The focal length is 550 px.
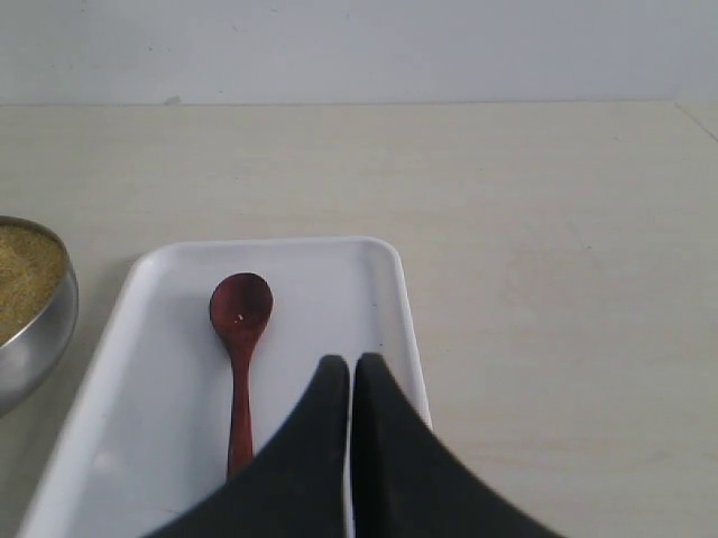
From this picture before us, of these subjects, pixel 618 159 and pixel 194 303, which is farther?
pixel 618 159

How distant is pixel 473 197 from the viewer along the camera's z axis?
19.22 inches

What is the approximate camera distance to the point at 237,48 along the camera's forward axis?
2.015 feet

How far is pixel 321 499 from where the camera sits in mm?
66

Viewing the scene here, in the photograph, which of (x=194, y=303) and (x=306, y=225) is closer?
(x=194, y=303)

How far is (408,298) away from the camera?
1.268 ft

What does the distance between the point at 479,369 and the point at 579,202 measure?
215 millimetres

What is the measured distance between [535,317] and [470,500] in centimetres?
32.2

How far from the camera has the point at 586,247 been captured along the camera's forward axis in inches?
16.86

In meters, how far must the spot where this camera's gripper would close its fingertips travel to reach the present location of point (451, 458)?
0.045

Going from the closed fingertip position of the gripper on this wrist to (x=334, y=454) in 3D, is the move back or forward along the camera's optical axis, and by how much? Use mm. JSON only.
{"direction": "back", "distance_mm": 43}

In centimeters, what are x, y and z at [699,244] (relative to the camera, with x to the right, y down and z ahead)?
(26.2, 0.1, 42.7)

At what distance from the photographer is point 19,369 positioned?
274 millimetres

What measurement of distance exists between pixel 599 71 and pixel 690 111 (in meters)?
0.109

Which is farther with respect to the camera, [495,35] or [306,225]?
[495,35]

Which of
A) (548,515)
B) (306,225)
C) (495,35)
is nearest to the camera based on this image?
(548,515)

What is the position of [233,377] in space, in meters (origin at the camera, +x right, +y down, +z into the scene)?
(-0.073, 0.080, 0.330)

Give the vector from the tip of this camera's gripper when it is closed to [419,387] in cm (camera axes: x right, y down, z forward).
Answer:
(3.6, 5.1, 19.7)

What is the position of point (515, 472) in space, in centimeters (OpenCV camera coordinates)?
(8.1, 11.7, 28.4)

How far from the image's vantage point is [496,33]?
59.2cm

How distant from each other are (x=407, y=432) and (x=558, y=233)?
393 millimetres

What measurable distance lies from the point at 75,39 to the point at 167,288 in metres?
0.372

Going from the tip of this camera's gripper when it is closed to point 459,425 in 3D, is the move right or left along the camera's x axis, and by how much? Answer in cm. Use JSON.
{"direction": "right", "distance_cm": 5.7}

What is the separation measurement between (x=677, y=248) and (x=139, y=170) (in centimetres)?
47.5

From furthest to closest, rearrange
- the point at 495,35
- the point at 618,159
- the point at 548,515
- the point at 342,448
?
the point at 495,35, the point at 618,159, the point at 548,515, the point at 342,448

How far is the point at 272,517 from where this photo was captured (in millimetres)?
63

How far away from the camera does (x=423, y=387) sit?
0.316m
